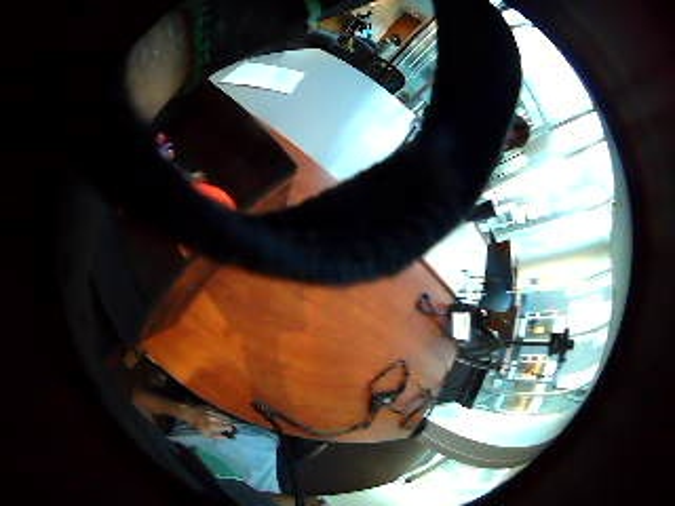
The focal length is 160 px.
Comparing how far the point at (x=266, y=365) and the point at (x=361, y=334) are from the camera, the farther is the point at (x=361, y=334).
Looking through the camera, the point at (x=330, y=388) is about 28.6 centimetres away.
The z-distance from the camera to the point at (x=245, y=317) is 25.5 centimetres.
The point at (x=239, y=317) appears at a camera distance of 24.9 centimetres.
